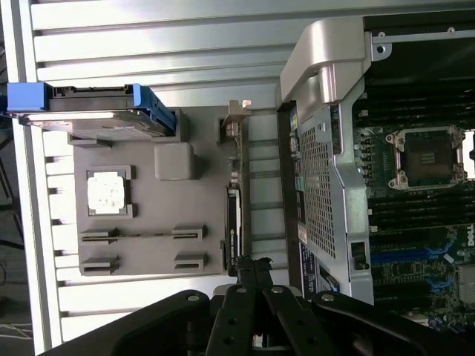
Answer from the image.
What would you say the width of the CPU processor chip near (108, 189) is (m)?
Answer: approximately 0.049 m
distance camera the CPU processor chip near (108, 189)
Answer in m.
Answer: approximately 0.348 m
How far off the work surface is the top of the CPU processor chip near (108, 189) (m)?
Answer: approximately 0.024 m
